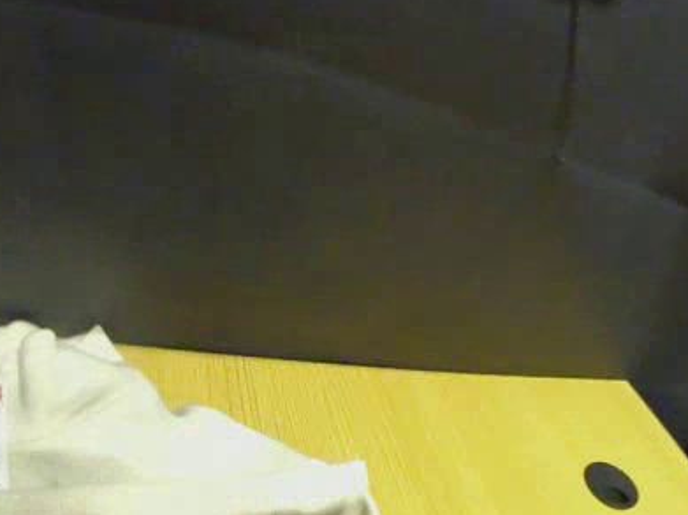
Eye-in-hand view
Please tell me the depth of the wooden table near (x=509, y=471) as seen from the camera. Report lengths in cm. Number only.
34.9

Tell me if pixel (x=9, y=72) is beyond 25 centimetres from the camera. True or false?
False.

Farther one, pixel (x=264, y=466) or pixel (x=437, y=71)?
pixel (x=264, y=466)

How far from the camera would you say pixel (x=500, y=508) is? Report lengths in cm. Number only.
31.7

